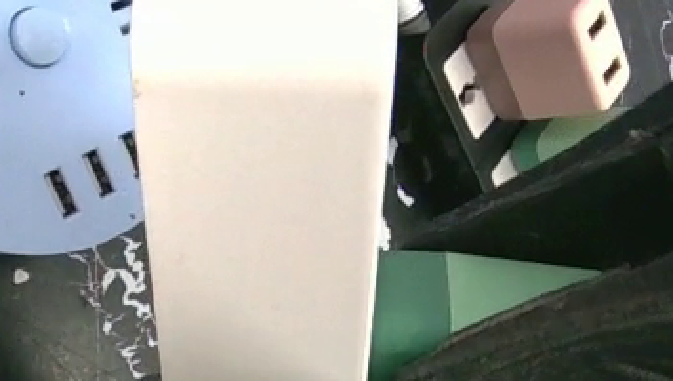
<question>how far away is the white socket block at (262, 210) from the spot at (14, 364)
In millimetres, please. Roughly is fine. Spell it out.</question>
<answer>One hundred fifty-three millimetres</answer>
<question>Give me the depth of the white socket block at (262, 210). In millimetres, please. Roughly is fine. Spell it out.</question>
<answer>One hundred four millimetres</answer>
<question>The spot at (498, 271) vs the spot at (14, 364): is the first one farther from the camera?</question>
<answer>No</answer>
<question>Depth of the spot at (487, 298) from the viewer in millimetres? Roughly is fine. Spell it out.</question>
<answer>One hundred forty-six millimetres</answer>
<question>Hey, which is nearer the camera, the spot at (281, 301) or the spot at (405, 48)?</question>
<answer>The spot at (281, 301)</answer>
